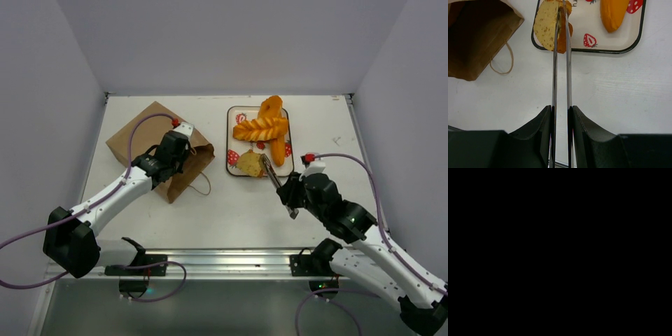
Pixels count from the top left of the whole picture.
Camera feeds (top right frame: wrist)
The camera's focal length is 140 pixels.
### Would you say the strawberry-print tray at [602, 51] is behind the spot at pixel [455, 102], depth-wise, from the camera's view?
no

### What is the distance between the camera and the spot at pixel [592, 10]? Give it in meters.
0.336

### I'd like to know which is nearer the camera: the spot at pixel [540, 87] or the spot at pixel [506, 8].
spot at pixel [540, 87]

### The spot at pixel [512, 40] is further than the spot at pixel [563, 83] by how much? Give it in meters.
0.070

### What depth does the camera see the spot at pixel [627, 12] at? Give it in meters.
0.307

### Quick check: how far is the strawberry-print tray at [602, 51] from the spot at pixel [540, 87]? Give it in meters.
0.175

